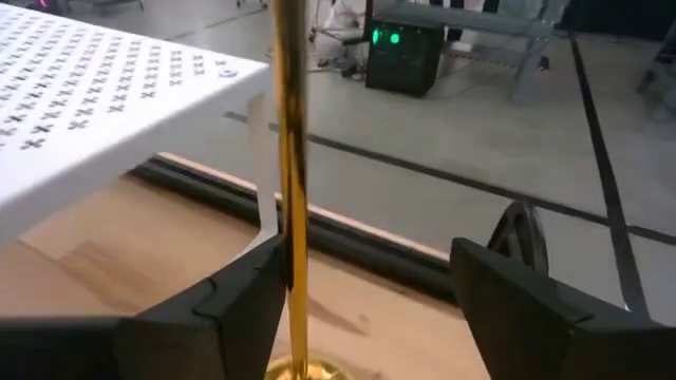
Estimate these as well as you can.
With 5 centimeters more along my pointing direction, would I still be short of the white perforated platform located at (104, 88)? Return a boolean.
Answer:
true
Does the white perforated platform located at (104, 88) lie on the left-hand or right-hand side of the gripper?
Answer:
Left, judging by the image.
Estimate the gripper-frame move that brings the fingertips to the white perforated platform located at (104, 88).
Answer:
Shift 11.9 centimeters left, 4.5 centimeters up and 6.8 centimeters forward.
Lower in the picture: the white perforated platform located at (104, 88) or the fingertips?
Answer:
The fingertips are lower in the picture.
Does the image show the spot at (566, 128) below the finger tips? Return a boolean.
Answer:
False.
